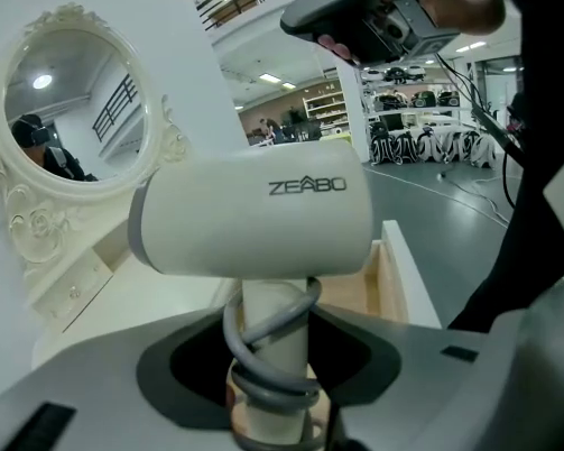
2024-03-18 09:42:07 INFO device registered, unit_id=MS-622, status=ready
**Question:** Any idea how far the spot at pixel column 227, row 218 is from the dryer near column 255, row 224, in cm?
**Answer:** Close to 1.3 cm.

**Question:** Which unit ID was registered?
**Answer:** MS-622

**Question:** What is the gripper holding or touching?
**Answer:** A white hair dryer with its cord wrapped around the handle

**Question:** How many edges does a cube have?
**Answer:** A cube has twelve edges.

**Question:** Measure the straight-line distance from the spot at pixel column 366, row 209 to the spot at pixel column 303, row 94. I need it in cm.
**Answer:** That's roughly 577.6 cm.

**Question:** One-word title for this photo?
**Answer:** Hairdryer

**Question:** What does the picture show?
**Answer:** A gripper's view of a white ZEABO hair dryer above an open drawer, beside an ornate white vanity with an oval mirror in a large workspace.

